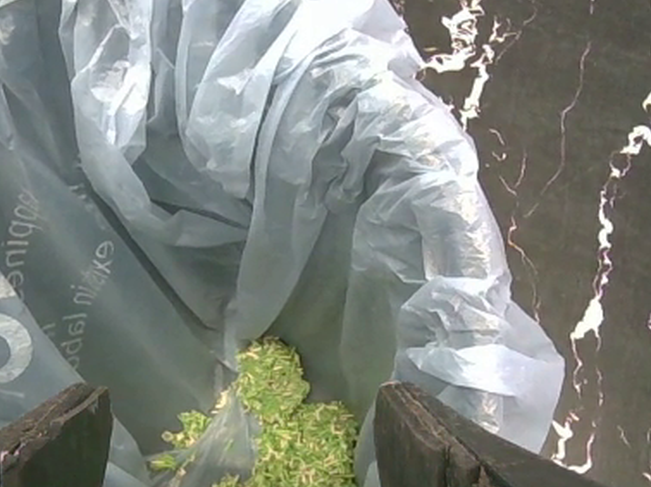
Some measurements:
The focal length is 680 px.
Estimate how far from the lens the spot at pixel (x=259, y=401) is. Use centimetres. 38.6 centimetres
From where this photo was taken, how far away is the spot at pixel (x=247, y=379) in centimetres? 38.3 centimetres
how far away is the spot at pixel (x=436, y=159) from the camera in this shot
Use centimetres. 16.7 centimetres
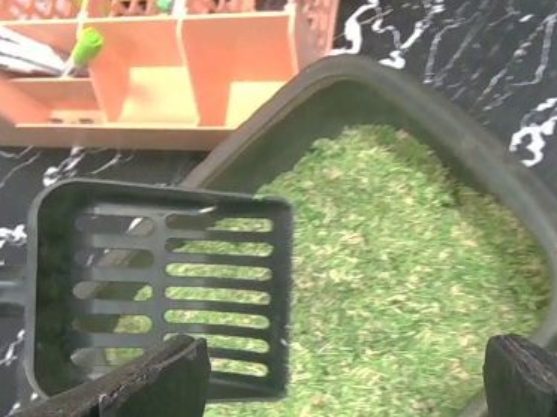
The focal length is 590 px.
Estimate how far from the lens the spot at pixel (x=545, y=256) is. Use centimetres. 28.3 centimetres
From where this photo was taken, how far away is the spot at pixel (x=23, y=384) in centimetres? 49.1 centimetres
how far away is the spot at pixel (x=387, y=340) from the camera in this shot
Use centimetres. 38.5 centimetres
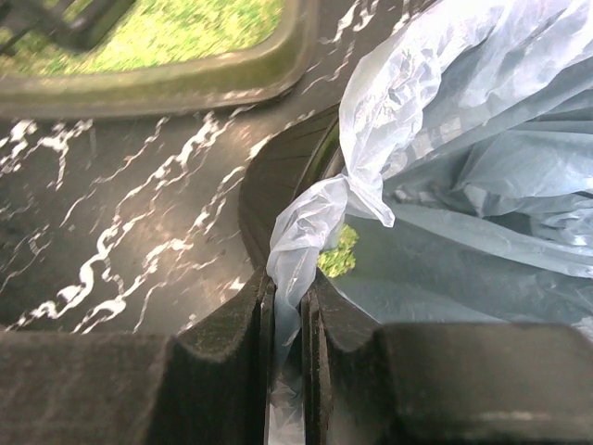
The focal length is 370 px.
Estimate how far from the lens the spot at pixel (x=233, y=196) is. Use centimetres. 40.8 centimetres
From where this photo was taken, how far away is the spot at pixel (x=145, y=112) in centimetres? 32.8 centimetres
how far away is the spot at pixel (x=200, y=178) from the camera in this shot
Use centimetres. 40.0 centimetres
